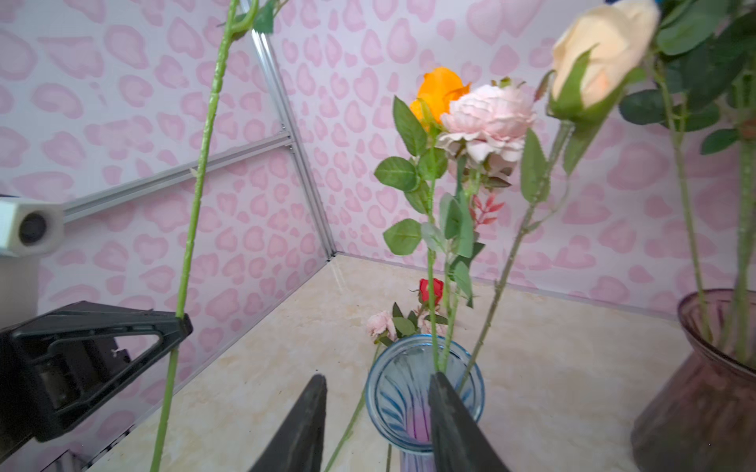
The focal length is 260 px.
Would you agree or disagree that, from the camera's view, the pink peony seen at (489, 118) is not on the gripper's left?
agree
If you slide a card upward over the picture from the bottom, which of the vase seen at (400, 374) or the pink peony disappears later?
the pink peony
